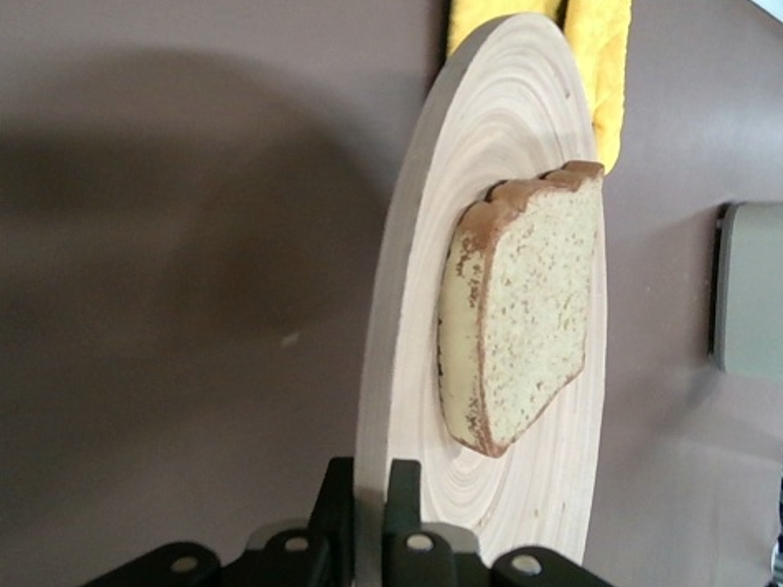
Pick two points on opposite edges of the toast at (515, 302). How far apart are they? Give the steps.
Actual size ~ 9.5 cm
Edges: (492, 457), (534, 178)
Size in pixels = sqrt((534 - 492)**2 + (457 - 178)**2) = 282 px
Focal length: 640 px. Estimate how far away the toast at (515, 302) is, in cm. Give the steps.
Depth = focal length * actual size / size in pixels = 640 * 9.5 / 282 = 21.6 cm
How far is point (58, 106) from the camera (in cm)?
23.3
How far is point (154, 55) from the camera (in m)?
0.26
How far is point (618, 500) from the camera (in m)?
0.70
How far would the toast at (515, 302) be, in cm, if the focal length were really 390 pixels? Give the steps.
Depth = focal length * actual size / size in pixels = 390 * 9.5 / 282 = 13.1 cm
